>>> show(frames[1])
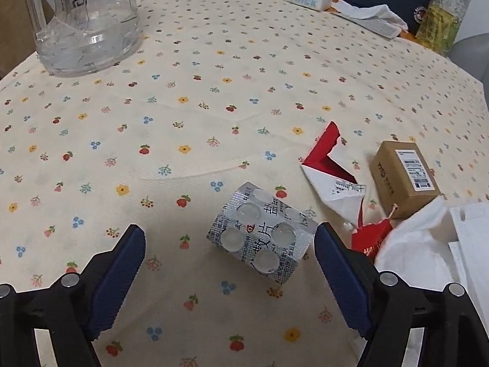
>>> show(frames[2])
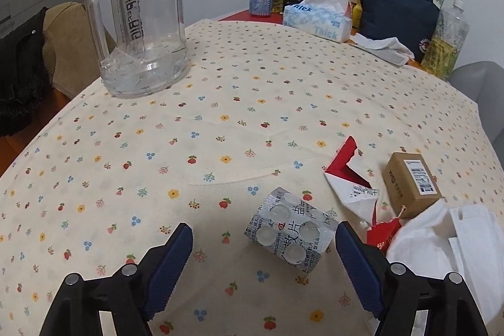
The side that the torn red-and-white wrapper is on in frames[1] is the right.
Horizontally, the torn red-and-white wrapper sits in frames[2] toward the right.
